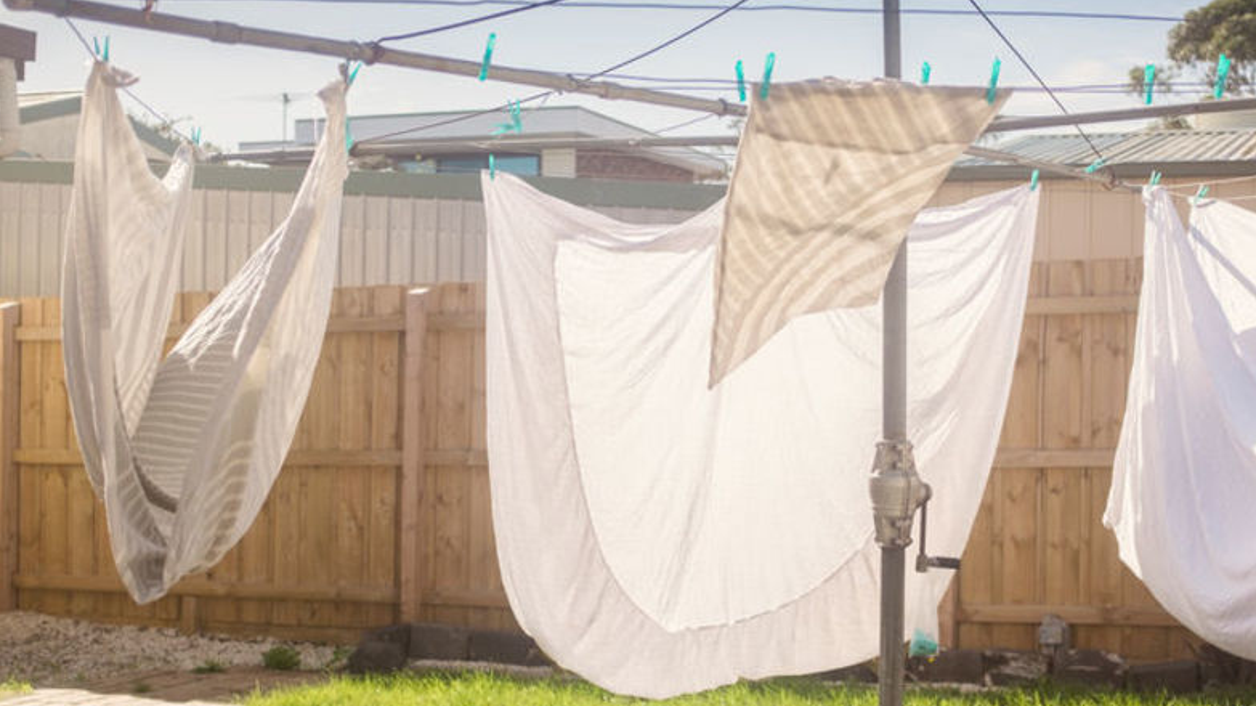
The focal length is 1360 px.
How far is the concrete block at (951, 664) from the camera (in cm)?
550.8
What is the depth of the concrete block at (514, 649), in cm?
593.4
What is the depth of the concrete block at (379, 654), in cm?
577.7
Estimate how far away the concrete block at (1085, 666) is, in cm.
528.9
